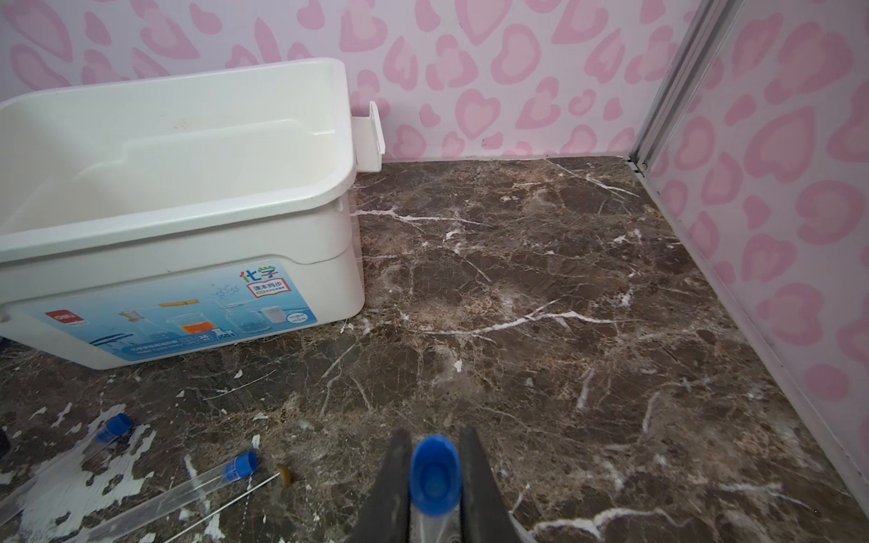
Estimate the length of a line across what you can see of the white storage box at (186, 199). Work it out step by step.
Real size ≈ 25.8 cm
Edge pixels: (172, 77), (204, 348)
Apparent size = √((204 − 172)² + (348 − 77)²) = 273 px
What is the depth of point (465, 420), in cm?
26.8
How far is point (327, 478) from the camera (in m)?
0.245
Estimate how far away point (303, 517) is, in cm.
23.0
